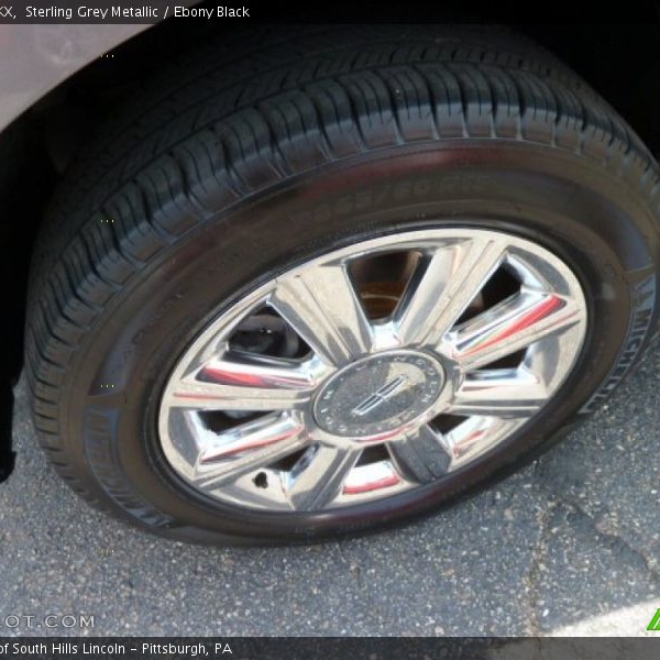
Tell me how long the wheel center cap near <378, 394> is, end to end.
A: 0.16 metres
B: 0.31 metres
-> A
How wide should I open the fingers to get around the wheel spoke near <244, 385>?
A: 0.10 metres
B: 0.06 metres
C: 0.03 metres
D: 0.04 metres
-> B
Tell me: the black tire near <308, 198> or the wheel center cap near <378, 394>, which is nearer the camera?
A: the wheel center cap
B: the black tire
-> B
